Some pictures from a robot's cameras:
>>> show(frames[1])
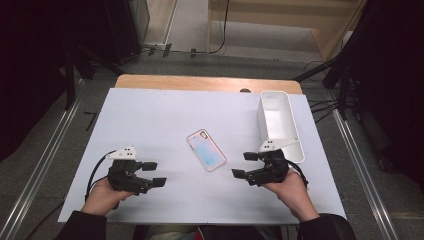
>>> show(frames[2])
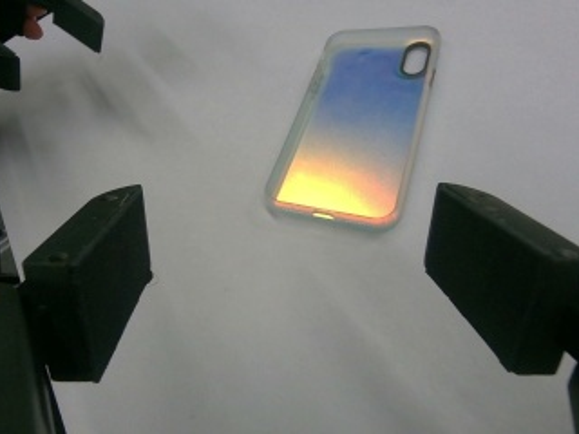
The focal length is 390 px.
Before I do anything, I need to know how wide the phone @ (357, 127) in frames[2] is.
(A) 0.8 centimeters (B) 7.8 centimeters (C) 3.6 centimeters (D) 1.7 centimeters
B
